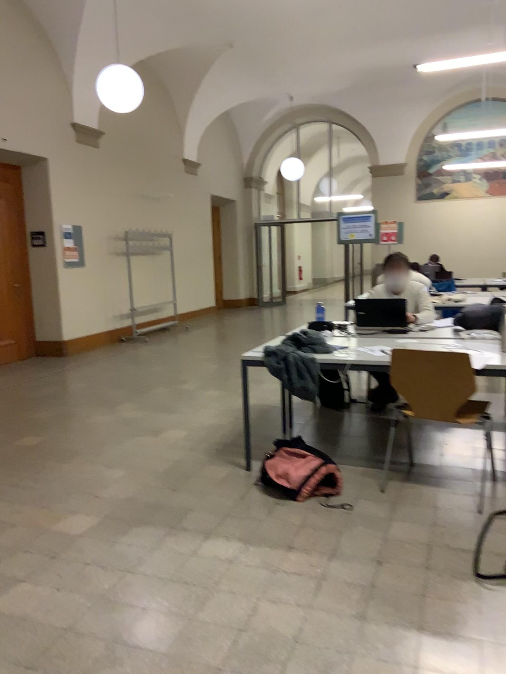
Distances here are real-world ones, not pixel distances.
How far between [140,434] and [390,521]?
6.75 feet

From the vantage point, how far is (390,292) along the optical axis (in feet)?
14.6

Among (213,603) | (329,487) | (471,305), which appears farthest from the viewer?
(471,305)

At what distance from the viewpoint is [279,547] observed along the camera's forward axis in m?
2.52

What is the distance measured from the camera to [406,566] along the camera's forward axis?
2.36m

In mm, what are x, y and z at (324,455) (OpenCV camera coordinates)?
(430, 750, 3330)

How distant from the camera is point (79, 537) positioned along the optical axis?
2.65 metres

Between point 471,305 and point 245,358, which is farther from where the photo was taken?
point 471,305

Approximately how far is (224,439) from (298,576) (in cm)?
177

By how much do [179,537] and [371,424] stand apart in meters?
2.06

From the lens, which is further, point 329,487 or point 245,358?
point 245,358

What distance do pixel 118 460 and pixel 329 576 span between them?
1793 mm

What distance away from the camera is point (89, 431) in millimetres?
4230

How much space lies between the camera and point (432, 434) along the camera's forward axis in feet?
12.8

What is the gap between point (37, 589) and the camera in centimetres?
224

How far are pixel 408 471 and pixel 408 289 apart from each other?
1.58m

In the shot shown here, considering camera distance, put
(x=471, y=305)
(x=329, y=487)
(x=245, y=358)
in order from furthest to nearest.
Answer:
1. (x=471, y=305)
2. (x=245, y=358)
3. (x=329, y=487)

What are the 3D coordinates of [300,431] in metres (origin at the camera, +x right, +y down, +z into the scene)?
(0.36, 0.77, 4.19)

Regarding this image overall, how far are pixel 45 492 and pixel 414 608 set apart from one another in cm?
209

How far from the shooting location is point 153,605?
6.97ft

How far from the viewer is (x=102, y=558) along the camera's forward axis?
246cm

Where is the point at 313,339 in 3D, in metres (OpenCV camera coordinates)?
(0.39, 0.06, 3.51)
